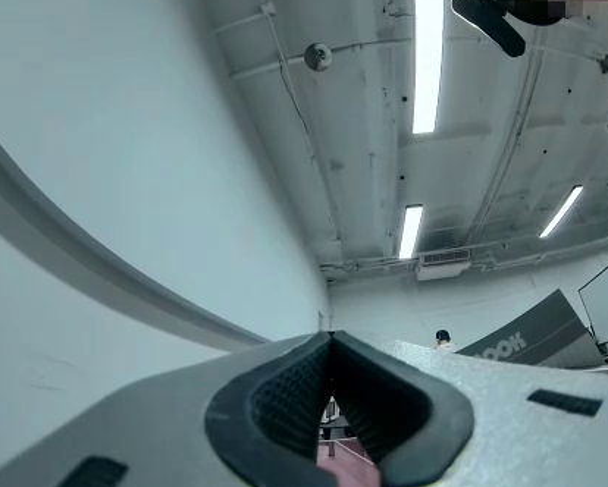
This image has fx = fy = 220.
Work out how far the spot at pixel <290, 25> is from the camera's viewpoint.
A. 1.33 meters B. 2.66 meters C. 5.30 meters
A
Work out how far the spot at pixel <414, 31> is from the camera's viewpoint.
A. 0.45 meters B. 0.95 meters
B
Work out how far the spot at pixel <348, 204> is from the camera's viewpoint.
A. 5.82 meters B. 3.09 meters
B
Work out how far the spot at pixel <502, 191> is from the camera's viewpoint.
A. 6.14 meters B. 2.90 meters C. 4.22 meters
B
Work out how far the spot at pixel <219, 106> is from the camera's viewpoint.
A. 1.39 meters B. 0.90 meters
A
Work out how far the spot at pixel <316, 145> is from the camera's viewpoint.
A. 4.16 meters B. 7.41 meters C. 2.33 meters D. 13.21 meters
C
